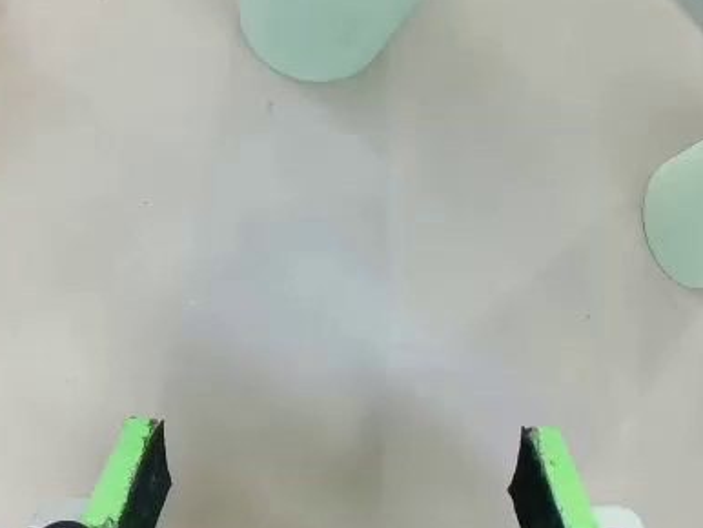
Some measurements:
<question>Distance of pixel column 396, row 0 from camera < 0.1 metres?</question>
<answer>nope</answer>
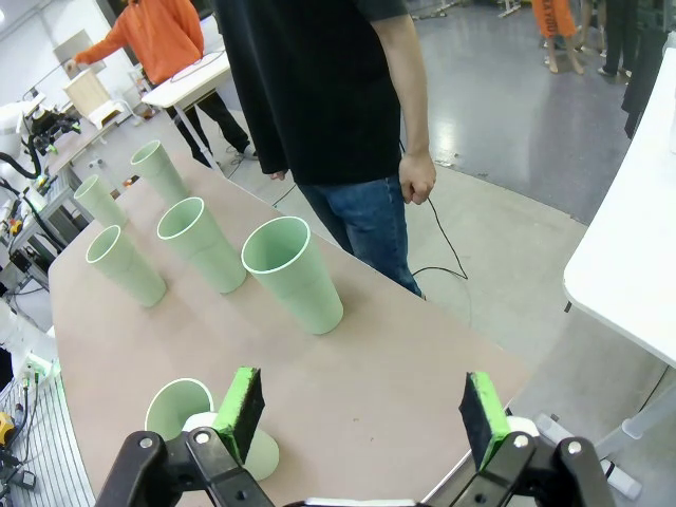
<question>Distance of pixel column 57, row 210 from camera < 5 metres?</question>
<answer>yep</answer>
